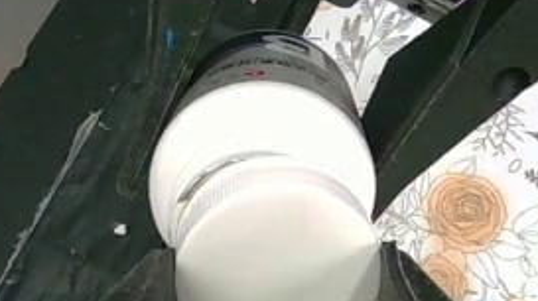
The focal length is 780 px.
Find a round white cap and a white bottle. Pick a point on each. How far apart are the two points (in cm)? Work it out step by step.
Round white cap: pixel (276, 264), depth ≈ 14.0 cm
White bottle: pixel (263, 172), depth ≈ 14.1 cm
Difference across the image ≈ 1.7 cm
Depth difference = 14.1 - 14.0 = 0.1 cm
Total distance = √(difference across the image² + depth difference²) = √(1.7² + 0.1²) = 1.7 cm
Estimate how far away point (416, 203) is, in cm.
38.2
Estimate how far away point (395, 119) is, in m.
0.197
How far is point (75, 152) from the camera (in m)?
0.392
